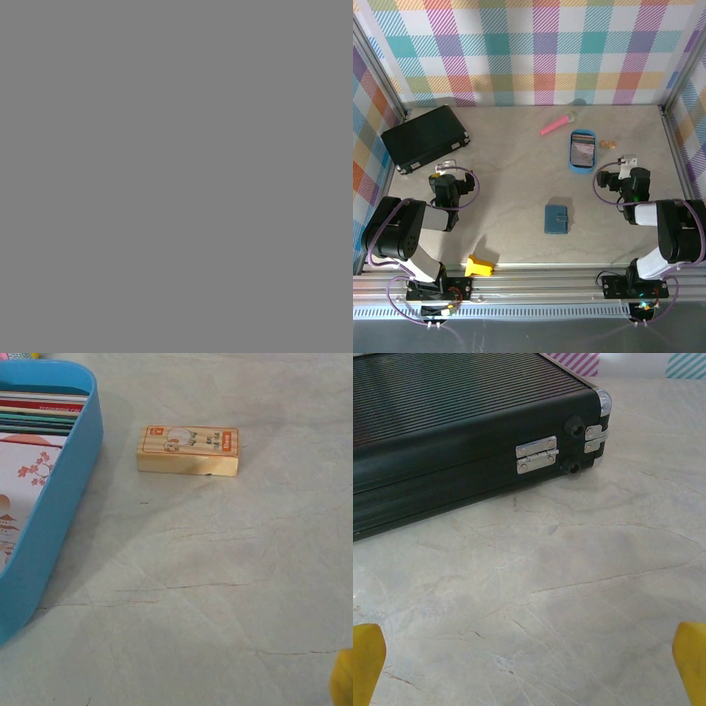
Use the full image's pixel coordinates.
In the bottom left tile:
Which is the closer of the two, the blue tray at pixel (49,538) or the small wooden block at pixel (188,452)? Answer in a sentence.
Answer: Comparing the blue tray at pixel (49,538) with the small wooden block at pixel (188,452), the nearer to the camera is the blue tray.
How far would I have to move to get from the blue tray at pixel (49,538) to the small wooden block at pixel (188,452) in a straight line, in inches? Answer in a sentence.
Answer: Taking depth into account, the blue tray at pixel (49,538) and the small wooden block at pixel (188,452) are 3.9 inches apart.
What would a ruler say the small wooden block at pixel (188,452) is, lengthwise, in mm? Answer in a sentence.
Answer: The actual length of the small wooden block at pixel (188,452) is close to 60 millimetres.
